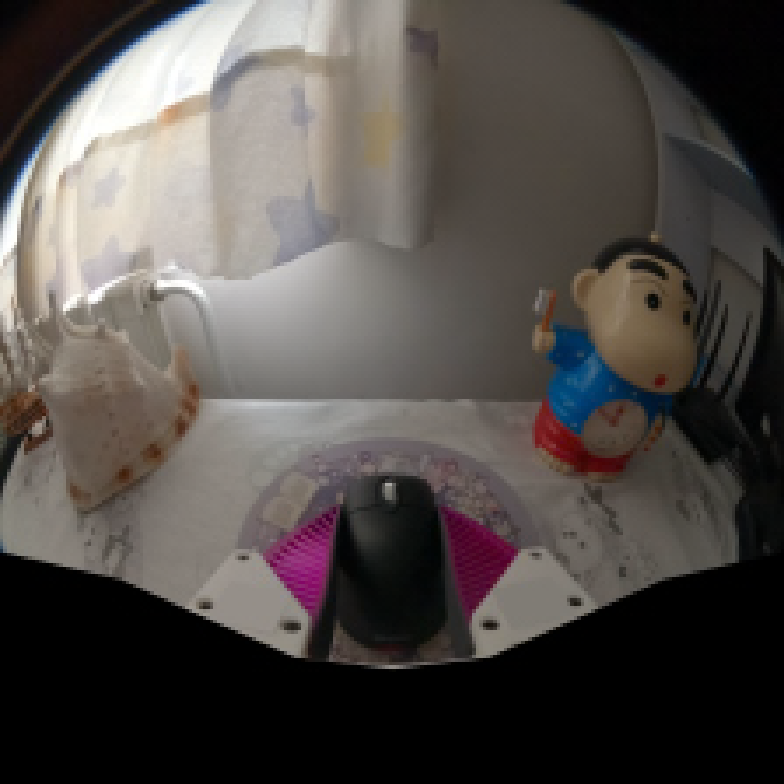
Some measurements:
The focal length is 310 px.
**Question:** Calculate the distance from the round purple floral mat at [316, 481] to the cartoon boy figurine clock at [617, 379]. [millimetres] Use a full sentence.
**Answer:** Measured point to point, the round purple floral mat at [316, 481] and the cartoon boy figurine clock at [617, 379] are 256 millimeters apart.

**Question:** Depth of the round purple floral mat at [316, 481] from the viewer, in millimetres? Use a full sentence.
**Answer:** The estimated depth of the round purple floral mat at [316, 481] from the camera is 237 millimeters.

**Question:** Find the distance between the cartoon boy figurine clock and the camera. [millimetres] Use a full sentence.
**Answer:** From the lens, the cartoon boy figurine clock is about 192 millimeters away.

